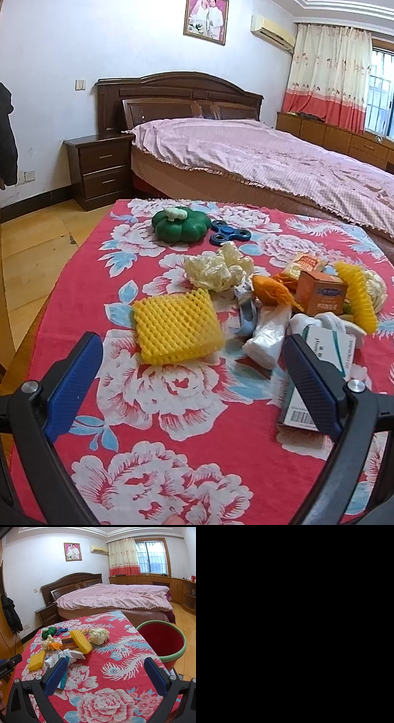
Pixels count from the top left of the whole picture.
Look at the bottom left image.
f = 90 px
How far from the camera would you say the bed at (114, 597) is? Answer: 1046 millimeters
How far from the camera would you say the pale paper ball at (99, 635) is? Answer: 294 millimeters
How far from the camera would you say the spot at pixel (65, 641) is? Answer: 272 millimeters
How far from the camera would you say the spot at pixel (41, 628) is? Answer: 1917 millimeters
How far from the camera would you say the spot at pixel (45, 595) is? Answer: 1820 millimeters
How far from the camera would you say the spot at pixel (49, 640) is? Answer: 335 millimeters
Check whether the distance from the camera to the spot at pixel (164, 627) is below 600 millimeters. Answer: yes
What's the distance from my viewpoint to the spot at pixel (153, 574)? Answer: 2447 millimeters
